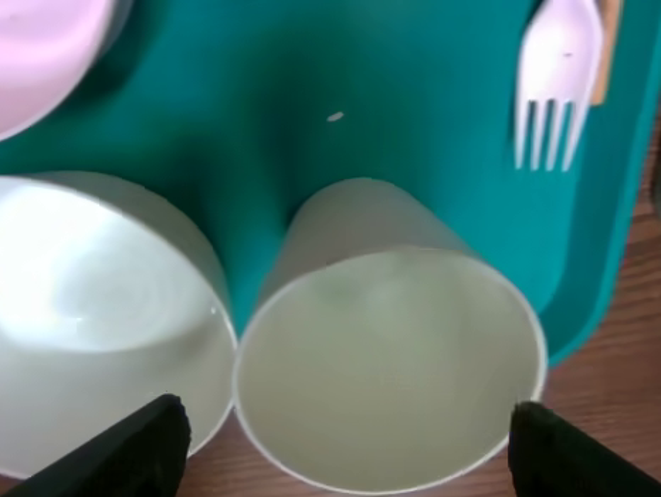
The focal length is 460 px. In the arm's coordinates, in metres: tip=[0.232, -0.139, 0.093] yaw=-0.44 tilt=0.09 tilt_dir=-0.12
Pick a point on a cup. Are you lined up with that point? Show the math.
Cup: at (383, 341)
Spot straight below the gripper: (327, 238)
Error right in the image ≈ 0.019 m
Error up in the image ≈ -0.029 m
Image right, in the arm's axes = (cos(yaw), sin(yaw)) = (cos(-0.44), sin(-0.44)) = (0.905, -0.426)
Image up, in the arm's axes = (-sin(yaw), cos(yaw)) = (0.426, 0.905)
Move = error right * image right + error up * image up = 0.019 * (0.905, -0.426) + (-0.029) * (0.426, 0.905) = (0.005, -0.034) m
Goal = tip + move = (0.232, -0.139) + (0.005, -0.034) = (0.237, -0.173) m
Length of the move = sqrt(0.005^2 + (-0.034)^2) = 0.034 m
Lined up (within 0.02 m)? 0.034 >= 0.02, so no
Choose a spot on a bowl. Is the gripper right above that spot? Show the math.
Bowl: at (51, 313)
Spot straight below the gripper: (327, 238)
Error right in the image ≈ -0.113 m
Error up in the image ≈ -0.029 m
Image right, in the arm's axes = (cos(yaw), sin(yaw)) = (cos(-0.44), sin(-0.44)) = (0.905, -0.426)
Image up, in the arm's axes = (-sin(yaw), cos(yaw)) = (0.426, 0.905)
Move = error right * image right + error up * image up = -0.113 * (0.905, -0.426) + (-0.029) * (0.426, 0.905) = (-0.115, 0.022) m
Goal = tip + move = (0.232, -0.139) + (-0.115, 0.022) = (0.117, -0.117) m
Length of the move = sqrt((-0.115)^2 + 0.022^2) = 0.117 m
Lined up (within 0.02 m)? 0.117 >= 0.02, so no
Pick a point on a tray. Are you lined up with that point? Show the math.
Tray: at (363, 85)
Spot straight below the gripper: (327, 238)
Error right in the image ≈ 0.013 m
Error up in the image ≈ 0.058 m
Image right, in the arm's axes = (cos(yaw), sin(yaw)) = (cos(-0.44), sin(-0.44)) = (0.905, -0.426)
Image up, in the arm's axes = (-sin(yaw), cos(yaw)) = (0.426, 0.905)
Move = error right * image right + error up * image up = 0.013 * (0.905, -0.426) + 0.058 * (0.426, 0.905) = (0.036, 0.047) m
Goal = tip + move = (0.232, -0.139) + (0.036, 0.047) = (0.268, -0.092) m
Length of the move = sqrt(0.036^2 + 0.047^2) = 0.059 m
Lined up (within 0.02 m)? 0.059 >= 0.02, so no
